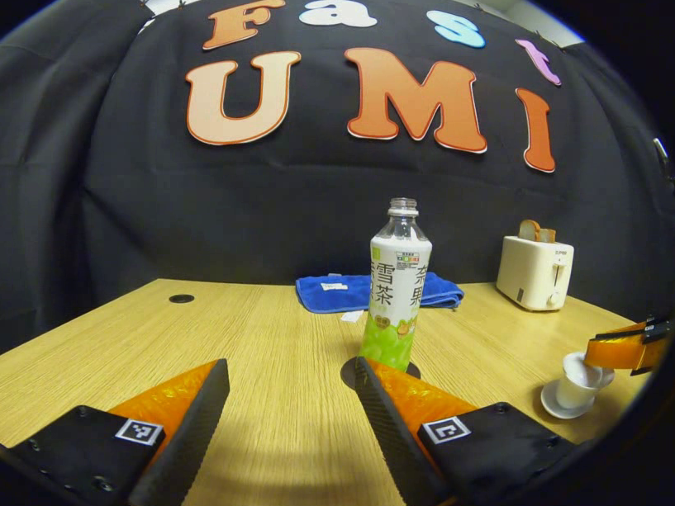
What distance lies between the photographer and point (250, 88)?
0.48 m

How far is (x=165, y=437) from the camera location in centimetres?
5.6

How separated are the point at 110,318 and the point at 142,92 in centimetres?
67.8

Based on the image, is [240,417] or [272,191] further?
[272,191]

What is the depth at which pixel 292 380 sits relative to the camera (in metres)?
0.26

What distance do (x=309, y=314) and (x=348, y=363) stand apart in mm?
193

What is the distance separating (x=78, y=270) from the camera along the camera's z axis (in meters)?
0.51

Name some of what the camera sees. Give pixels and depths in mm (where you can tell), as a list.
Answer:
- teacup (578, 381)
- upright green-labelled plastic bottle (396, 286): 234 mm

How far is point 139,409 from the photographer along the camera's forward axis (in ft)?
0.22

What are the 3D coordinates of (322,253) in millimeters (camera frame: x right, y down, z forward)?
(-33, 0, 598)

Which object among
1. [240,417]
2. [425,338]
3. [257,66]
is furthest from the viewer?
[257,66]

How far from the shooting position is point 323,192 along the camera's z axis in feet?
1.79

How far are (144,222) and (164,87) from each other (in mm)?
432

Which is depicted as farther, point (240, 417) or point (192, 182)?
point (192, 182)

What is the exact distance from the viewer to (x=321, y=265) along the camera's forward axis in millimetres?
609

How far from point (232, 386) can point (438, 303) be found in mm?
411

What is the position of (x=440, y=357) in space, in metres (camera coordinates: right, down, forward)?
(0.143, 0.153, 0.309)

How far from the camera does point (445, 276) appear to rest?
0.62 m
